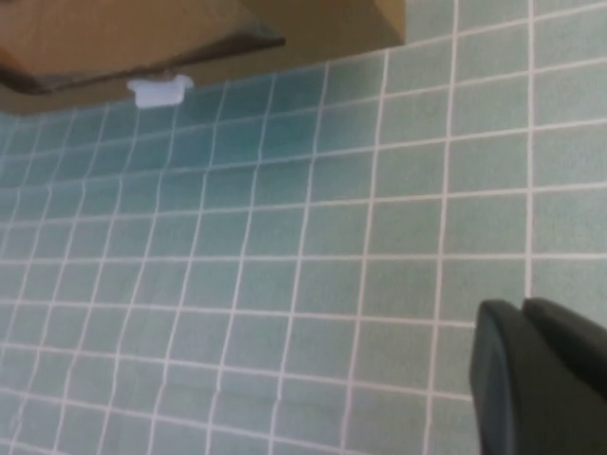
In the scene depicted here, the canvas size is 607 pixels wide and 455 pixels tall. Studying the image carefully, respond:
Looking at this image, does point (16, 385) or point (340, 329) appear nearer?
point (340, 329)

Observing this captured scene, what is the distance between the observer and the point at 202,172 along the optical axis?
1.527ft

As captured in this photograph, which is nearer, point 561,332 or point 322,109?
point 561,332

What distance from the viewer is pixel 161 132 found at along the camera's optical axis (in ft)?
1.666

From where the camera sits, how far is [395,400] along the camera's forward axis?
0.329 m

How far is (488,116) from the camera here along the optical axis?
36.0cm

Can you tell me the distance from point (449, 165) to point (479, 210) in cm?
3.8

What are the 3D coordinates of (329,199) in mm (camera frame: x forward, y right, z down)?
(396, 23, -24)

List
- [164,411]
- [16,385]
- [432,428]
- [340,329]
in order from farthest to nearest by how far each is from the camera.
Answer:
1. [16,385]
2. [164,411]
3. [340,329]
4. [432,428]

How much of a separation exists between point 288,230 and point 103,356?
0.593 feet

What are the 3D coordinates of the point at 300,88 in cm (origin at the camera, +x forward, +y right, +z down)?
(44.6, 0.3, -11.3)

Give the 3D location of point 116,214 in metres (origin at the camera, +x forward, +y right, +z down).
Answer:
(0.499, -0.156, -0.017)

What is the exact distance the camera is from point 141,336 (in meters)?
0.438

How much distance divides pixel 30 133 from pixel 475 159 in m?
0.470

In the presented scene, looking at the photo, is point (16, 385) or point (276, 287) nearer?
point (276, 287)

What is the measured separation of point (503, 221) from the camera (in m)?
0.332

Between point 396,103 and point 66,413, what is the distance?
34.2 centimetres

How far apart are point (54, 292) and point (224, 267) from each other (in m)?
0.180

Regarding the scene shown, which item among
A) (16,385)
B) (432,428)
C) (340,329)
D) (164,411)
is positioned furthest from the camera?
(16,385)

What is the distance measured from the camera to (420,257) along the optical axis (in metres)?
0.349

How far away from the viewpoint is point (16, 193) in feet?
1.912

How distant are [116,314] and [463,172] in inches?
11.27

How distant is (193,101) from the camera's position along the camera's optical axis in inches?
19.73
